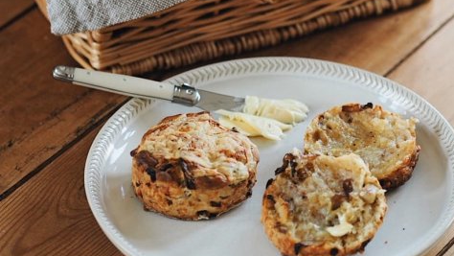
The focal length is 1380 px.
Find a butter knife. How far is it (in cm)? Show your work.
Location: (147, 89)
Edge pixels: (53, 72), (242, 104)
Size in pixels = sqrt((242 - 53)^2 + (104 - 72)^2) = 192 px
Real size: about 11.9 cm
Distance from the camera = focal length * real size / size in pixels = 1380 * 11.9 / 192 = 85.5 cm
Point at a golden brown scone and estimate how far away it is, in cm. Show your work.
Location: (192, 167)
Edge pixels: (132, 169), (257, 165)
Size in pixels = sqrt((257 - 132)^2 + (169 - 165)^2) = 125 px
Real size: about 7.1 cm
Distance from the camera = focal length * real size / size in pixels = 1380 * 7.1 / 125 = 78.4 cm
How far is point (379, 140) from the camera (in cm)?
81.3
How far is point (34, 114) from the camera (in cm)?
90.3
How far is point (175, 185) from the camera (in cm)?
76.8
